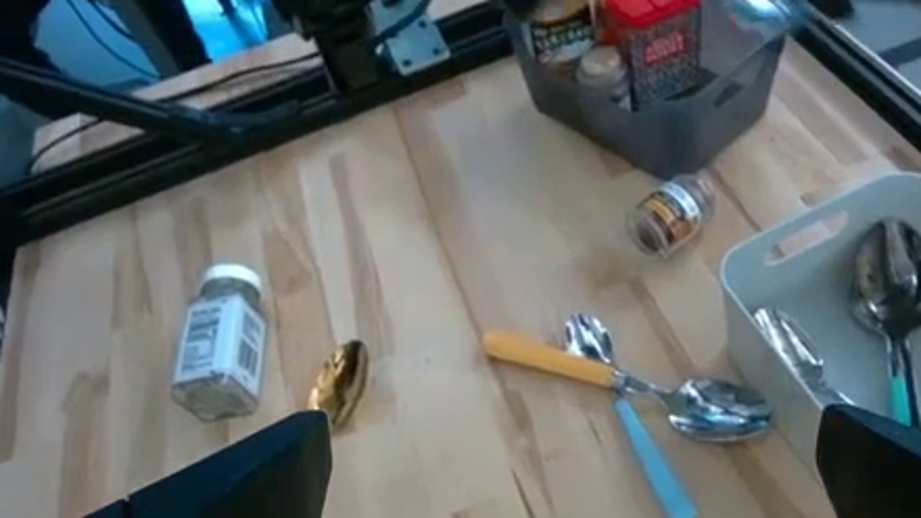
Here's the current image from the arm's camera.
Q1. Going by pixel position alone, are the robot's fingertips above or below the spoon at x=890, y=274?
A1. below

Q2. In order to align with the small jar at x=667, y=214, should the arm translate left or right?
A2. right

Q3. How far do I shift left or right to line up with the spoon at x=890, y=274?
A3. right: 197 millimetres

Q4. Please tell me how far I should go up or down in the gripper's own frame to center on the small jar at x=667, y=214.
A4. down: 32 millimetres

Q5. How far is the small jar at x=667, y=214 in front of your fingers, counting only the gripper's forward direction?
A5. about 359 millimetres

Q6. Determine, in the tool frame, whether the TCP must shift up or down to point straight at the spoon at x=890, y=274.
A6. down

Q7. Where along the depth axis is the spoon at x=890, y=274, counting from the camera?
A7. about 390 millimetres

